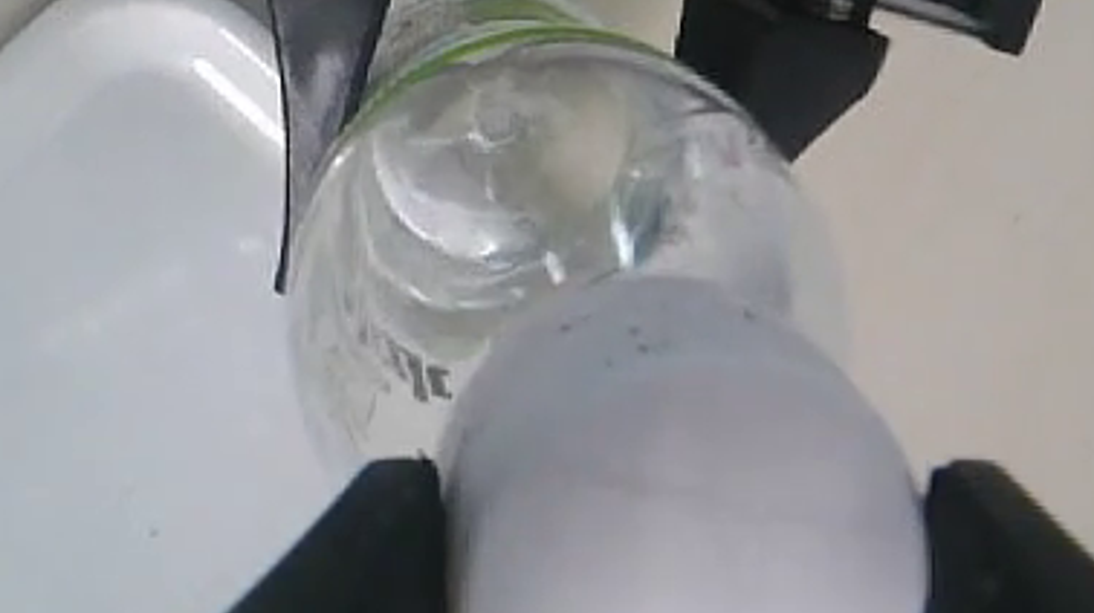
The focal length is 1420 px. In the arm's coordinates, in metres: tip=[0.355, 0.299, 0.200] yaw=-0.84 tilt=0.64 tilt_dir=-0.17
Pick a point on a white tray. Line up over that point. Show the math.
White tray: at (33, 458)
Going straight down, the gripper lands at: (689, 575)
Gap right in the picture ≈ -0.021 m
Gap up in the picture ≈ -0.023 m (as if seen from straight overhead; perspective puts the point's pixel above the landing spot)
Picture right, in the arm's axes = (cos(yaw), sin(yaw)) = (cos(-0.84), sin(-0.84)) = (0.667, -0.745)
Picture up, in the arm's axes = (-sin(yaw), cos(yaw)) = (0.745, 0.667)
Move = gap right × picture right + gap up × picture up = -0.021 × (0.667, -0.745) + (-0.023) × (0.745, 0.667) = (-0.031, 0.000) m
Target = tip + move = (0.355, 0.299) + (-0.031, 0.000) = (0.324, 0.299) m
Distance to move = √((-0.031)² + 0.000²) = 0.031 m
Lined up before the move (within 0.02 m)? 0.031 ≥ 0.02, so no
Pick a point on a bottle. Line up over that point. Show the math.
Bottle: at (531, 154)
Going straight down, the gripper lands at: (689, 575)
Gap right in the picture ≈ 0.009 m (as if seen from straight overhead; perspective puts the point's pixel left of the landing spot)
Gap up in the picture ≈ 0.037 m
Picture right, in the arm's axes = (cos(yaw), sin(yaw)) = (cos(-0.84), sin(-0.84)) = (0.667, -0.745)
Picture up, in the arm's axes = (-sin(yaw), cos(yaw)) = (0.745, 0.667)
Move = gap right × picture right + gap up × picture up = 0.009 × (0.667, -0.745) + 0.037 × (0.745, 0.667) = (0.034, 0.018) m
Target = tip + move = (0.355, 0.299) + (0.034, 0.018) = (0.389, 0.317) m
Distance to move = √(0.034² + 0.018²) = 0.038 m
Lined up before the move (within 0.02 m)? 0.038 ≥ 0.02, so no
